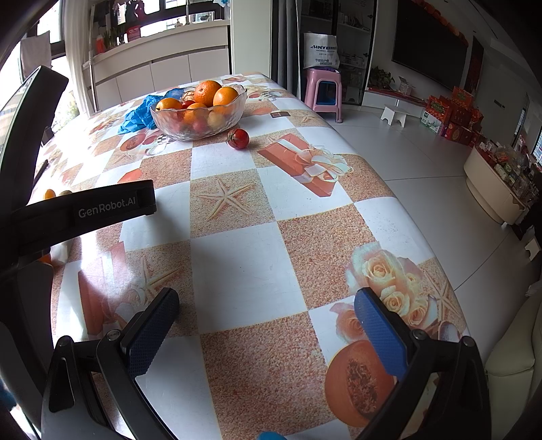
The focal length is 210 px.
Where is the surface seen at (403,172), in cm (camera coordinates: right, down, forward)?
(94.6, -40.4, 116.0)

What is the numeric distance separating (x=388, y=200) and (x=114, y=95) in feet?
5.940

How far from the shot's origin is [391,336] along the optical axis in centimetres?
6.6

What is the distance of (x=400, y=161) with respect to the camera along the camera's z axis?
124.5 centimetres

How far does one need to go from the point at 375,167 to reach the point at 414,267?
4.241 feet

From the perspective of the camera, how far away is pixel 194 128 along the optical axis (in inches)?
7.95

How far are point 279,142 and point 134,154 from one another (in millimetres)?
183

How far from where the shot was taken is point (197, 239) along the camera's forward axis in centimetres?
14.0

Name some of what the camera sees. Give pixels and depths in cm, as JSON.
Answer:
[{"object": "bowl", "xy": [169, 125], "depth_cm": 19.5}, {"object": "pink stool", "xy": [311, 89], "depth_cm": 130.3}, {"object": "tomato", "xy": [238, 138], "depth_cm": 19.6}]

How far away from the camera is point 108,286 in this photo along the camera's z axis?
4.44 inches

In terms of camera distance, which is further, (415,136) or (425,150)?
(415,136)

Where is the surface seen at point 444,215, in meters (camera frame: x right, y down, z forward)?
(1.104, -0.100, 0.935)

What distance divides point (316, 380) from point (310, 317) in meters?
0.037

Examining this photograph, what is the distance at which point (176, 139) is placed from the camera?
22.0 centimetres

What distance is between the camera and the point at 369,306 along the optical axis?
0.295 ft

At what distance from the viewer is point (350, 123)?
1.574m

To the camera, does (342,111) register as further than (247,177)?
Yes

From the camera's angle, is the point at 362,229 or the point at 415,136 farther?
the point at 415,136
